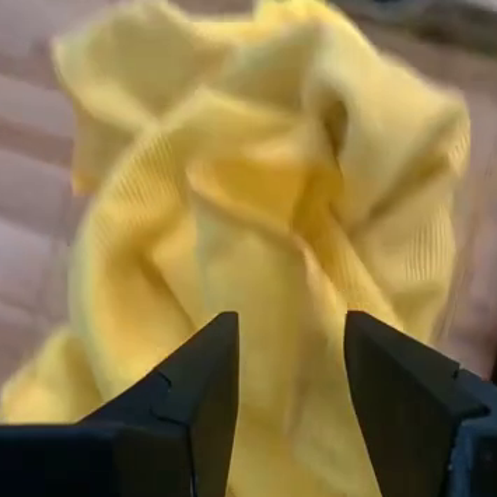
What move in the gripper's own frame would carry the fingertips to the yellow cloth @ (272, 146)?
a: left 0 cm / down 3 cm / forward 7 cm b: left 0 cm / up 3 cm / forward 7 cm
b
